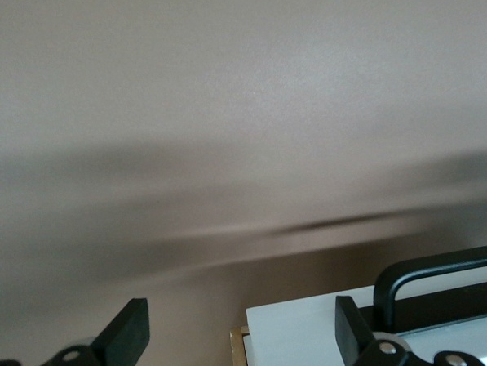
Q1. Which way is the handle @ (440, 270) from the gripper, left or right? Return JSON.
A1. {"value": "right"}

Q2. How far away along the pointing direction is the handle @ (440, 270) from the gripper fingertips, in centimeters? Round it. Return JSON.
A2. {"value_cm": 4}

